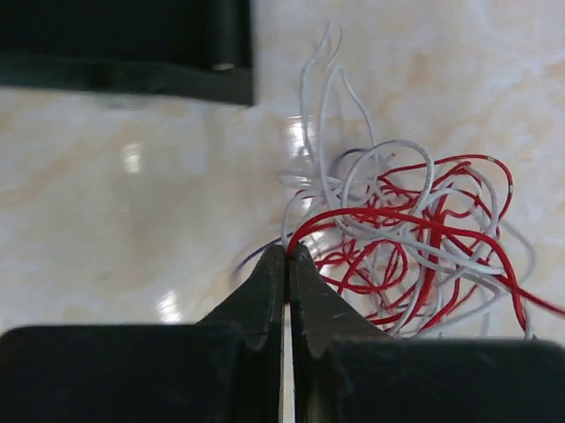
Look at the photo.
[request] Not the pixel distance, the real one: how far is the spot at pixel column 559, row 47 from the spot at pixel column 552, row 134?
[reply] 0.054 m
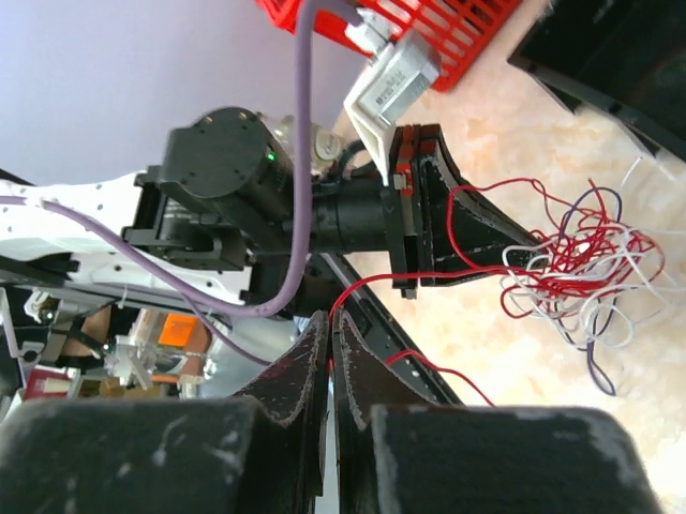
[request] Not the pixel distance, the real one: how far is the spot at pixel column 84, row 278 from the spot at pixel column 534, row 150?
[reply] 0.500 m
